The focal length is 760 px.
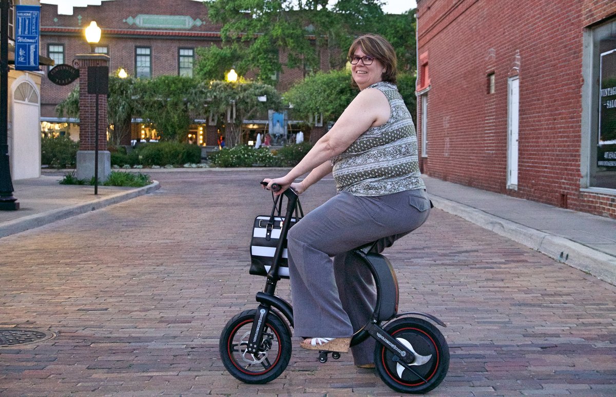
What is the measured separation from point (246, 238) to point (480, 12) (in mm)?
11525

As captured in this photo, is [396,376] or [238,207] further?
[238,207]

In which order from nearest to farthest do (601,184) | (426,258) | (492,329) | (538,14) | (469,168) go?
(492,329) < (426,258) < (601,184) < (538,14) < (469,168)

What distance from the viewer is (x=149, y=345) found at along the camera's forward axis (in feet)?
17.0

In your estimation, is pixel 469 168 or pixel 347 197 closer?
pixel 347 197

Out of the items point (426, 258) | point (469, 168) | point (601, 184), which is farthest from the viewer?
point (469, 168)

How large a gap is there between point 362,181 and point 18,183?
19918mm

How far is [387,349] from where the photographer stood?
408cm

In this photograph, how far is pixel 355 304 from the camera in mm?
4160

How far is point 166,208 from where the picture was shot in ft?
54.0

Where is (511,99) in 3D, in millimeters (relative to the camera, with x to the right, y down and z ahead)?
(4602, -2246, 17172)

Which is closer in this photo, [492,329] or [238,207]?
[492,329]

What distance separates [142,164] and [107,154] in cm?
1723

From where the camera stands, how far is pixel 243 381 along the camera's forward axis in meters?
4.29

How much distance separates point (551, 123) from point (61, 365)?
11554mm

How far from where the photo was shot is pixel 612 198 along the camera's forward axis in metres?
11.5

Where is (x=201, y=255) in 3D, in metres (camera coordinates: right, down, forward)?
(-1.34, 0.72, 9.52)

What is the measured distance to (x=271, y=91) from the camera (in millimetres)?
44906

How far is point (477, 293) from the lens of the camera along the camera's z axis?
699 centimetres

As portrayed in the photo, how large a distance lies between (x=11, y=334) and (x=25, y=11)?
13.7 m

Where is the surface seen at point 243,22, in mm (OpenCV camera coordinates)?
(-4160, -11385, 49031)

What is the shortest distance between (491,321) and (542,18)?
10429mm

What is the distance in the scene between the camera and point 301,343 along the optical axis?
403cm
